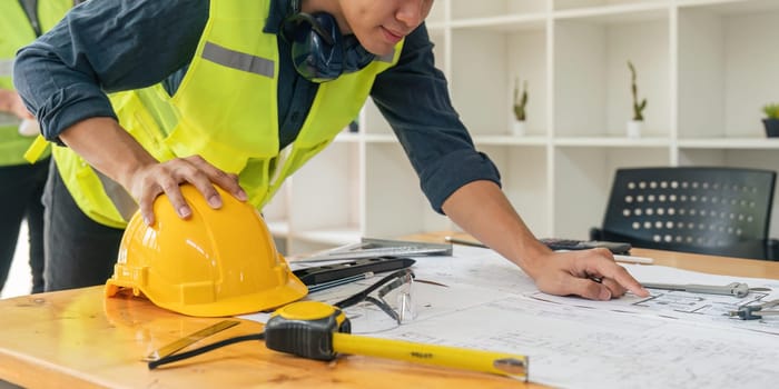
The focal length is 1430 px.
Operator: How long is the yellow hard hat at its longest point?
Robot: 0.9 feet end to end.
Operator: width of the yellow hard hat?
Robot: 0.6 feet wide.
